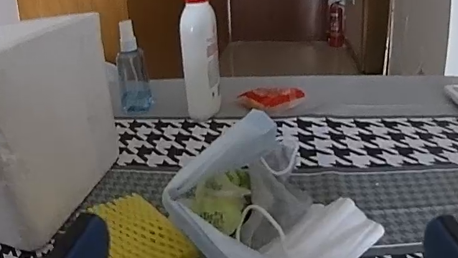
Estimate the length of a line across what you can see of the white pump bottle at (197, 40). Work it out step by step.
Real span ≈ 4.7 cm
Opposite edges: (179, 42), (217, 38)
Apparent span = √((217 - 179)² + (42 - 38)²) = 38 px
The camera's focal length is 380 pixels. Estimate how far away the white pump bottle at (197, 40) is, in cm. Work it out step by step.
Distance = focal length × real span / apparent span = 380 × 4.7 / 38 = 47.0 cm
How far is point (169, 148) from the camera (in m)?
0.421
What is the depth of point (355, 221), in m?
0.279
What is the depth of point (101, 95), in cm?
35.1
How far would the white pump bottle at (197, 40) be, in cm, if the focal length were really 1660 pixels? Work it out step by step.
Distance = focal length × real span / apparent span = 1660 × 4.7 / 38 = 205.3 cm
